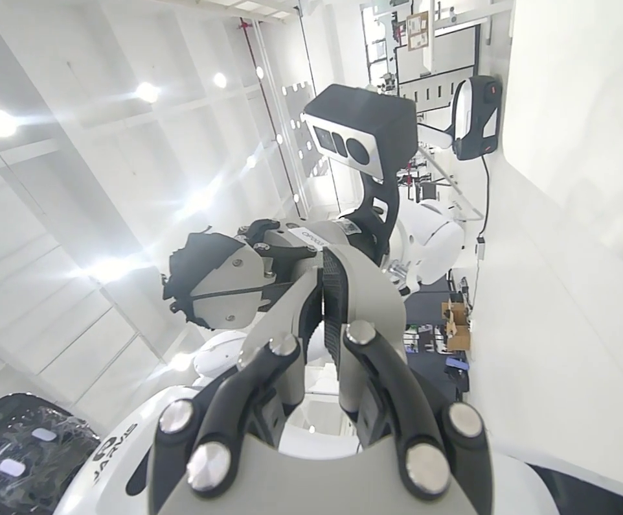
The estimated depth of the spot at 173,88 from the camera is 4820 millimetres.
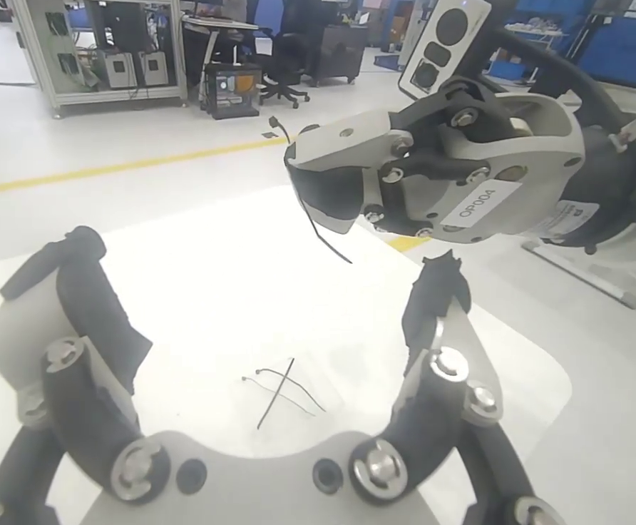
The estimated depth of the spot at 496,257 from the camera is 1844 millimetres.
